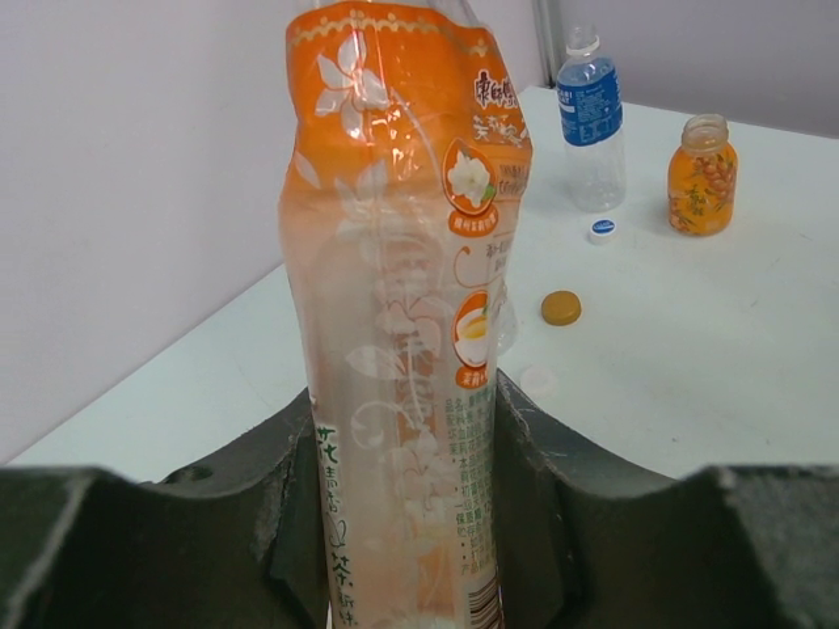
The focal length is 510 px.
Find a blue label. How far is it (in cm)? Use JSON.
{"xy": [593, 112], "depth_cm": 52.9}
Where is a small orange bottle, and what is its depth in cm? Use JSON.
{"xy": [703, 164], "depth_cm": 49.1}
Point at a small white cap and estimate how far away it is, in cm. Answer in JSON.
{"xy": [538, 380], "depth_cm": 48.6}
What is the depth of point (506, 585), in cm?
11.2
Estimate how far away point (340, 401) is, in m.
0.093
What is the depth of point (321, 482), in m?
0.103
